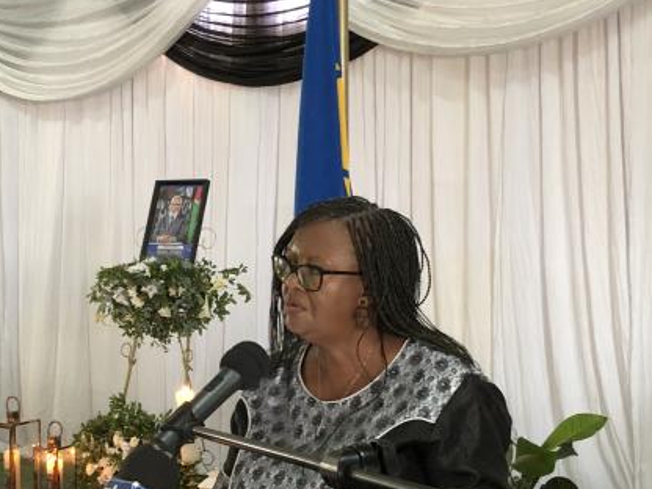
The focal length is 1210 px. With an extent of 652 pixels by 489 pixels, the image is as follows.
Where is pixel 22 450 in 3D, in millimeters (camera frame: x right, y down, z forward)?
(-2063, 1401, 8113)

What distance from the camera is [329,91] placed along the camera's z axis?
491 centimetres

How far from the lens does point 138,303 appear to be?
210 inches

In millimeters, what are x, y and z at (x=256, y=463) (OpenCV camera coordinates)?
(-131, 411, 2251)

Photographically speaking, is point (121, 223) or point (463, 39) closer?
point (463, 39)

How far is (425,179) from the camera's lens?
6.47 m

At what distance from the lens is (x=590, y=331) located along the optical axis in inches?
233

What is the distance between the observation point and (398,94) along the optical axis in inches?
258

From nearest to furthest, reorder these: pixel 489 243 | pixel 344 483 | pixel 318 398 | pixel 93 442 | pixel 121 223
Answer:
1. pixel 344 483
2. pixel 318 398
3. pixel 93 442
4. pixel 489 243
5. pixel 121 223

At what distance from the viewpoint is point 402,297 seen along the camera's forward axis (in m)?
2.28

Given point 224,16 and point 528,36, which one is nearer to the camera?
point 528,36

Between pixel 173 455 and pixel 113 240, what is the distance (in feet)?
21.6

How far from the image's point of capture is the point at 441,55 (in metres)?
6.06

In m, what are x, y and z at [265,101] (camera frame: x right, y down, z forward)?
(-0.35, -0.84, 7.13)

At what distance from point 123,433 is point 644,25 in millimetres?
3083

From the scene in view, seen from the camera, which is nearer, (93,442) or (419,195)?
(93,442)

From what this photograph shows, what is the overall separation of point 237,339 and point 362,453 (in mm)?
5912

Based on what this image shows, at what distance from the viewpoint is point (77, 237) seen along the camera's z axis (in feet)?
26.3

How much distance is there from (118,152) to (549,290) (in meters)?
3.18

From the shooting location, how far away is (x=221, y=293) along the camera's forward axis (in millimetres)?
6104

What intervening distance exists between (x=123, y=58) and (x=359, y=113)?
1655 millimetres

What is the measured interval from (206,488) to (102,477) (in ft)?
1.56

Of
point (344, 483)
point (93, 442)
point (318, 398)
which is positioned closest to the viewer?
point (344, 483)
